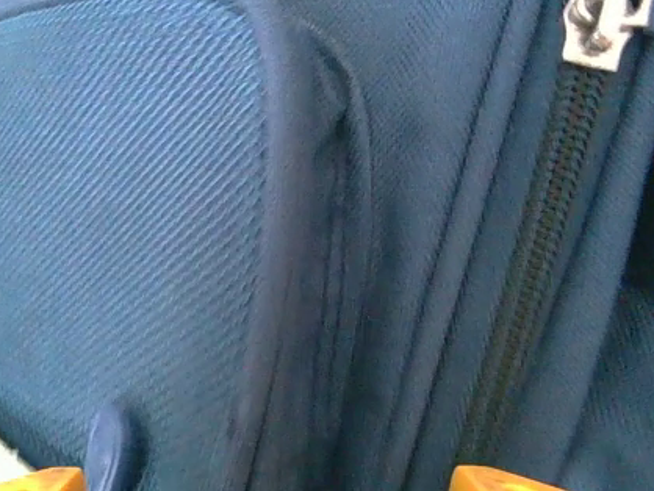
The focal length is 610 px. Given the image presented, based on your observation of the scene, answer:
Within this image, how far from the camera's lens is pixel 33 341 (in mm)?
125

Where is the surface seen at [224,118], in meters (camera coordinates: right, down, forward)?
(-0.017, -0.021, 0.101)

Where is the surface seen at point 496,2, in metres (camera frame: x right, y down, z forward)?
(0.027, -0.040, 0.104)

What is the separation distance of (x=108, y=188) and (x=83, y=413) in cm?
4.4

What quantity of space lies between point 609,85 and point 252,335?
66 mm

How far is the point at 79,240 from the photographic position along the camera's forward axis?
116 millimetres

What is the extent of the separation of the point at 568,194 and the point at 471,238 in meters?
0.016

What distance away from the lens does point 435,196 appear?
10.6 cm

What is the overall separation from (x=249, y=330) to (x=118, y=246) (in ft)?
0.107

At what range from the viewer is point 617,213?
10.0 cm

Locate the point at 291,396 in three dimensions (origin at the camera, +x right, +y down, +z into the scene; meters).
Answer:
(-0.006, 0.025, 0.101)

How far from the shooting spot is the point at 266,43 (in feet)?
0.323

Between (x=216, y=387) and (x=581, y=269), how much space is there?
2.44 inches

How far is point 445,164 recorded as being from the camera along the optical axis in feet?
0.348

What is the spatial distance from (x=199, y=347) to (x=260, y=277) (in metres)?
0.016

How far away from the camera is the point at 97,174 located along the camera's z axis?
4.50 inches

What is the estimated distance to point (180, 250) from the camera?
4.04 inches

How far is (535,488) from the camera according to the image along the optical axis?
83 millimetres
